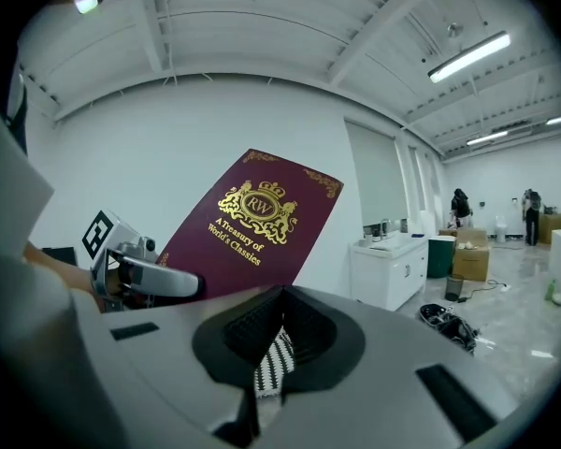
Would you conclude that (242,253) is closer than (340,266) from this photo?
Yes

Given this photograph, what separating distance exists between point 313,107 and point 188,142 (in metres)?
1.49

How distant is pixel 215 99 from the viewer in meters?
1.07

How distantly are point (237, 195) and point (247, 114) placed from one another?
1.49 meters

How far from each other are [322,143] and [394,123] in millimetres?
2235

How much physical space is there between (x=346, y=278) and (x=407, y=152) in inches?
109.21

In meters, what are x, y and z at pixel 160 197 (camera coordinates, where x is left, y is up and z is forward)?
(1.011, 0.210, 0.963)

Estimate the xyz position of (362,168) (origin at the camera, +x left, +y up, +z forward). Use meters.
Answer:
(-1.167, 0.788, 1.722)

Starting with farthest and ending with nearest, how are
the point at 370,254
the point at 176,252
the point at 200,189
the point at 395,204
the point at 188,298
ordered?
the point at 395,204 → the point at 370,254 → the point at 200,189 → the point at 176,252 → the point at 188,298

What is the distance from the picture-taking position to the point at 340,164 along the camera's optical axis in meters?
1.46

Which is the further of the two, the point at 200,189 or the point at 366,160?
the point at 366,160

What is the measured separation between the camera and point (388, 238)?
4.559 feet

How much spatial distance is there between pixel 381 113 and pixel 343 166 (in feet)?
5.07

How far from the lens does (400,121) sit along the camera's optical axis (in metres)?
1.71

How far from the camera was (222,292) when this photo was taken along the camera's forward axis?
0.13 metres

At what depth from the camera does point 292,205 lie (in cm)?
16.2

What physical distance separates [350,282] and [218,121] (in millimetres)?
2225

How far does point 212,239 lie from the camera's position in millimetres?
154

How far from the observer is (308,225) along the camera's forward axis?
153 mm

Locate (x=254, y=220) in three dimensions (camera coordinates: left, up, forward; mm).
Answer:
(29, 5, 158)

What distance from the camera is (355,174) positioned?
1527 millimetres

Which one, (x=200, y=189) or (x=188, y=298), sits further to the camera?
(x=200, y=189)

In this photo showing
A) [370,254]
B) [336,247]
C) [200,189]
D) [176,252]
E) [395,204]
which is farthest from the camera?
[395,204]
